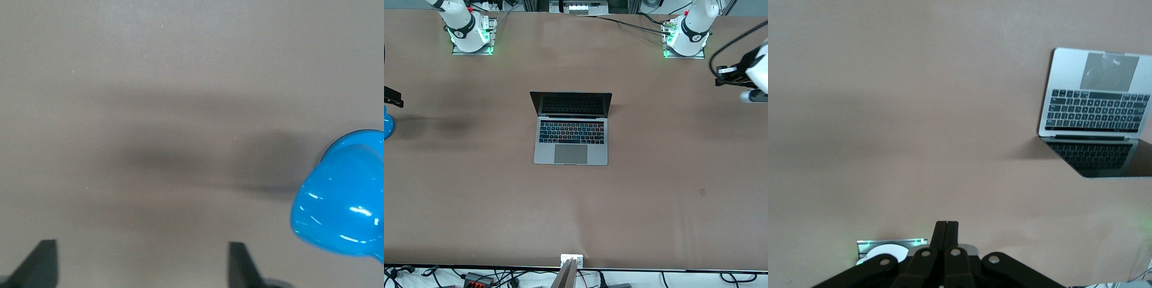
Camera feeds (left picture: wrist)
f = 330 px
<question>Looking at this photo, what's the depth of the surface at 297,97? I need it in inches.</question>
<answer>19.7</answer>
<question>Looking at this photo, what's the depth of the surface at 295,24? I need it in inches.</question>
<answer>18.4</answer>
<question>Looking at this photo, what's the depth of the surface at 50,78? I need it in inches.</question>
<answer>18.5</answer>
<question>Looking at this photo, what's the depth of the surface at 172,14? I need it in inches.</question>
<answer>17.8</answer>
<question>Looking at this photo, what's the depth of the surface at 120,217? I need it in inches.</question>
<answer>21.7</answer>
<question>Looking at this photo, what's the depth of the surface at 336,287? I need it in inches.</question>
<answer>24.3</answer>
